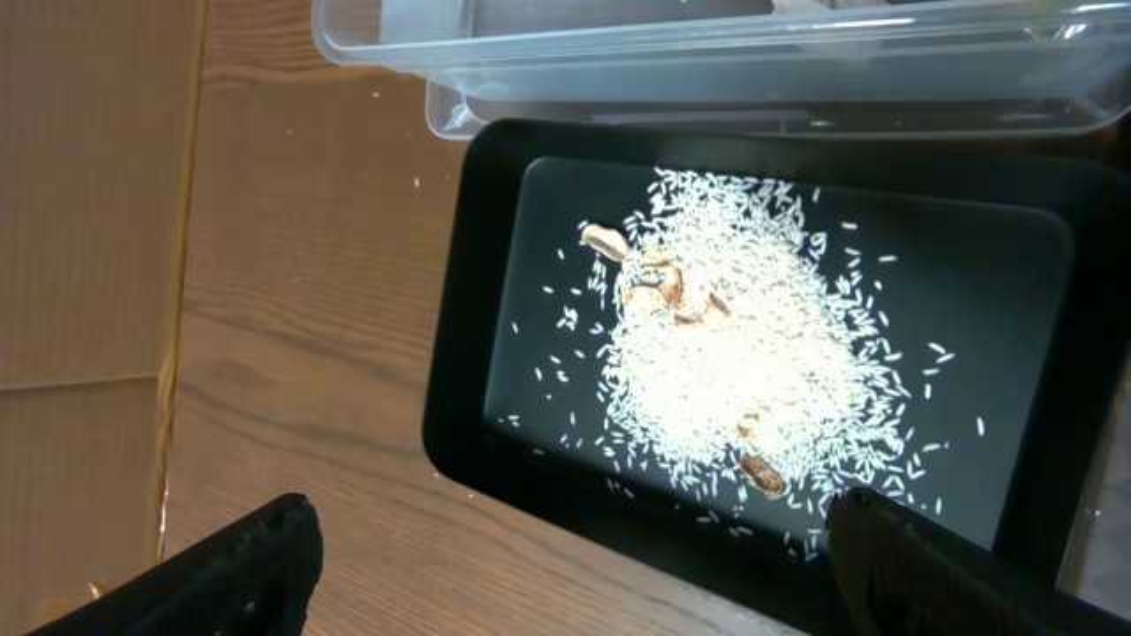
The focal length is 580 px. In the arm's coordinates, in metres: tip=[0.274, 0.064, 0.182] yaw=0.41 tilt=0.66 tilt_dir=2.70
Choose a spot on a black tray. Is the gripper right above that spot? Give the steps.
Black tray: pixel (1008, 281)
Where the gripper would land: (753, 401)
Gap right in the image: about 0.096 m
Gap up in the image: about 0.052 m
Image right, in the arm's axes = (cos(yaw), sin(yaw)) = (cos(0.41), sin(0.41)) = (0.917, 0.399)
Image up, in the arm's axes = (-sin(yaw), cos(yaw)) = (-0.399, 0.917)
Move = gap right * image right + gap up * image up = 0.096 * (0.917, 0.399) + 0.052 * (-0.399, 0.917) = (0.067, 0.086) m
New position = tip + move = (0.274, 0.064) + (0.067, 0.086) = (0.341, 0.150) m
Distance to move = sqrt(0.067^2 + 0.086^2) = 0.109 m
Lined up (within 0.02 m)? 0.109 >= 0.02, so no
